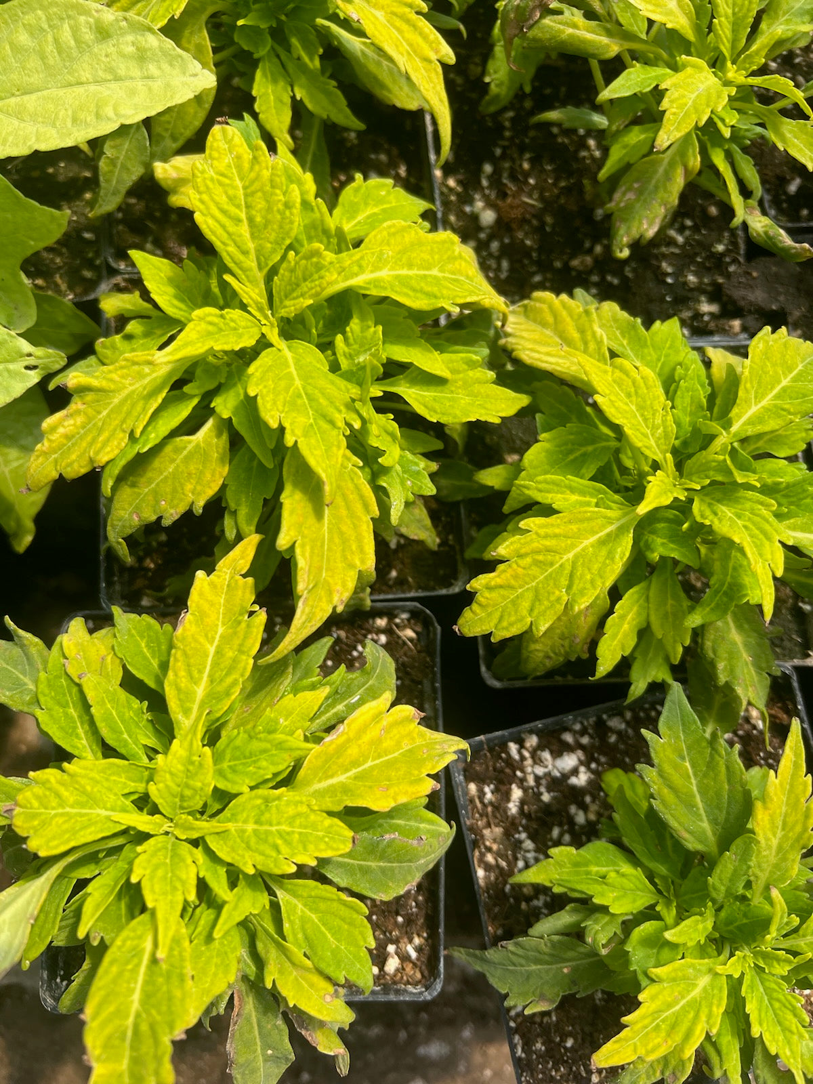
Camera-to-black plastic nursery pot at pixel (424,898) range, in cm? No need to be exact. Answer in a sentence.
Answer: The distance from the camera to the black plastic nursery pot at pixel (424,898) comes out to 29 cm.
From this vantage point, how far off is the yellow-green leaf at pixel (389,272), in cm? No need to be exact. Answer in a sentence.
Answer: The estimated depth of the yellow-green leaf at pixel (389,272) from the camera is 24 cm.
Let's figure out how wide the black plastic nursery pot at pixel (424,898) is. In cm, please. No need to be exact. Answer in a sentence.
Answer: The black plastic nursery pot at pixel (424,898) measures 10 cm across.
